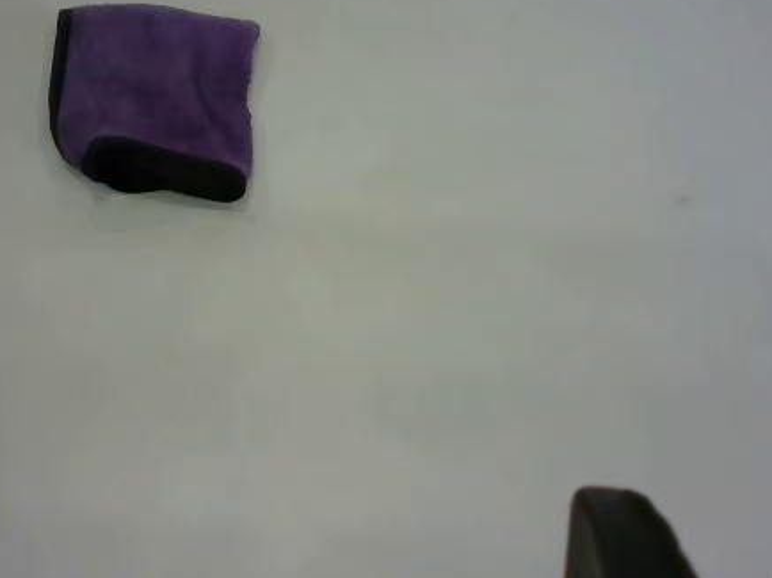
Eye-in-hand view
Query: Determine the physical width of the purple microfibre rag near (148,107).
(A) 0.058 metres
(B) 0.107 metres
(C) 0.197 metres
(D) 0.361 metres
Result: B
